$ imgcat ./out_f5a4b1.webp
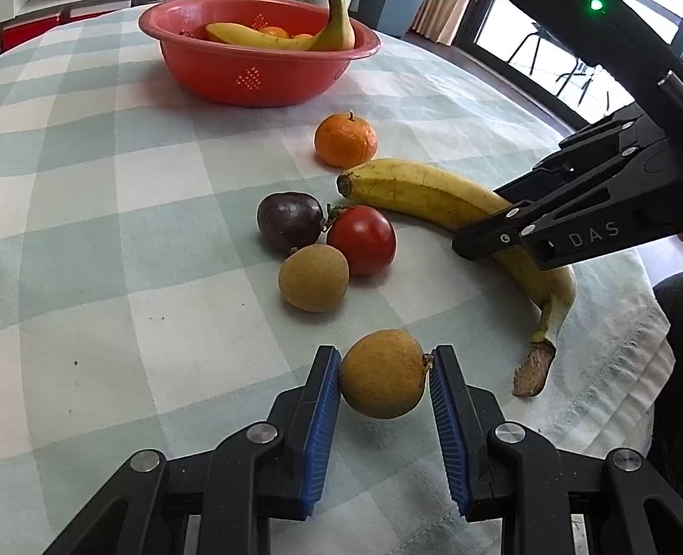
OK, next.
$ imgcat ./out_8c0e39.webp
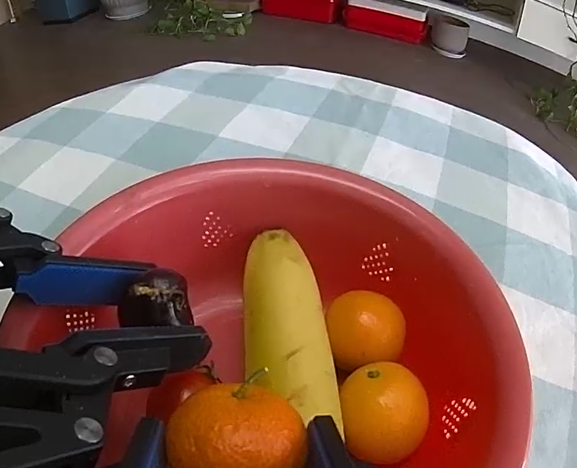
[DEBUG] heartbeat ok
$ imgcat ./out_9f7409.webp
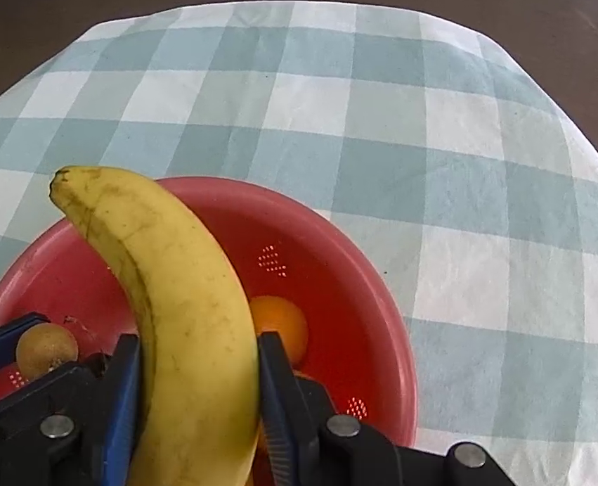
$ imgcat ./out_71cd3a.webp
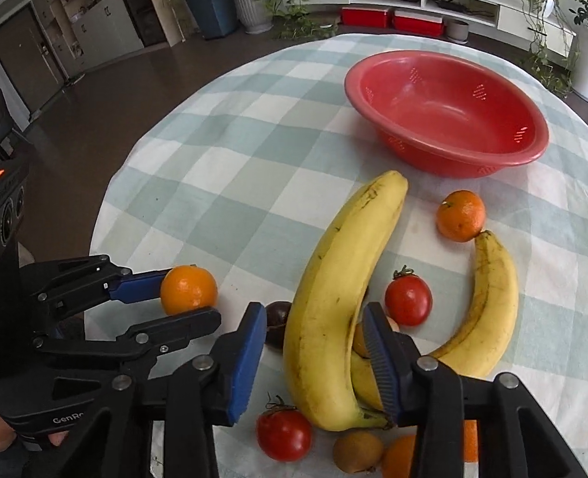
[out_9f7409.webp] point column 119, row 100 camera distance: 29 cm
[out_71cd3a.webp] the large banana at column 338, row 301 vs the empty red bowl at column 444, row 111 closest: the large banana
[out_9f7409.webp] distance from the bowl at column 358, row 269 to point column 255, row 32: 24 cm
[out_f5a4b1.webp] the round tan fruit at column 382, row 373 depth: 11 cm
